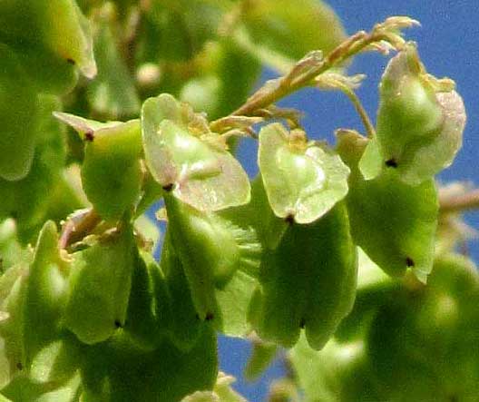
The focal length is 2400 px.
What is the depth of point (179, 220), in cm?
17.5
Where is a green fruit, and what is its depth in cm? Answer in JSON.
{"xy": [43, 295], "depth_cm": 17.8}
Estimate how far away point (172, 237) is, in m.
0.176
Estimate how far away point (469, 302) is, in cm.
20.4
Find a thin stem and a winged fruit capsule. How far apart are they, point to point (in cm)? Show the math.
Thin stem: pixel (321, 66), depth ≈ 18.4 cm
Winged fruit capsule: pixel (390, 214), depth ≈ 18.0 cm
Offset across the image ≈ 1.2 cm
Depth offset = 18.4 − 18.0 = 0.4 cm
Distance = √(offset across the image² + depth offset²) = √(1.2² + 0.4²) = 1.3 cm
